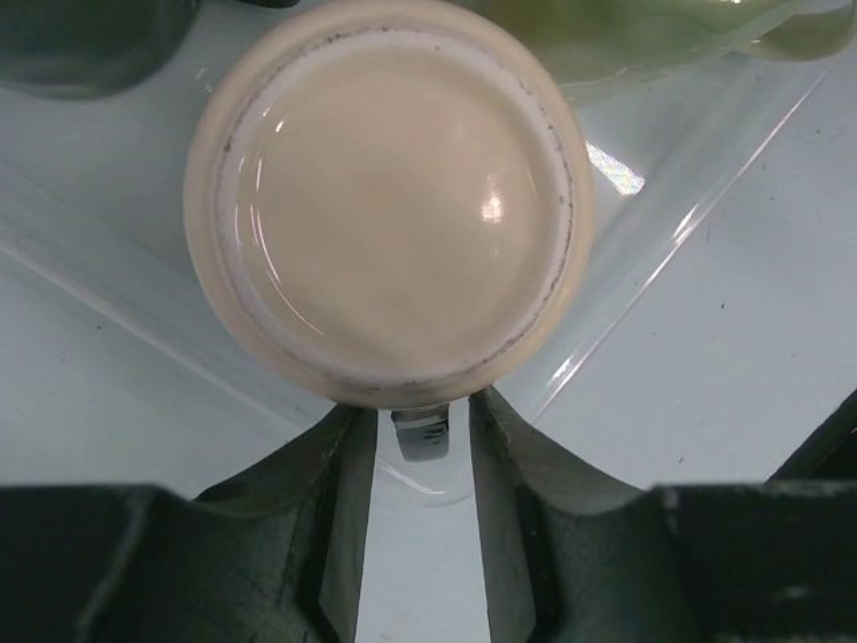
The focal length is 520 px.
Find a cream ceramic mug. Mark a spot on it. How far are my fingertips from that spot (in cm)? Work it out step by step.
Where the fingertips would meet: at (426, 388), depth ≈ 14.9 cm
Cream ceramic mug: at (388, 201), depth ≈ 10.6 cm
Forward = object depth − fingertip depth = 10.6 − 14.9 = -4.3 cm
Right of the fingertips ≈ -0.7 cm
Down from the fingertips ≈ -4.3 cm
Distance = √(forward² + right² + down²) = √((-4.3)² + (-0.7)² + (-4.3)²) = 6.1 cm
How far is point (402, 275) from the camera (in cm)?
10.9
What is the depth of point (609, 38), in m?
0.120
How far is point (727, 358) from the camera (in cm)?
22.0
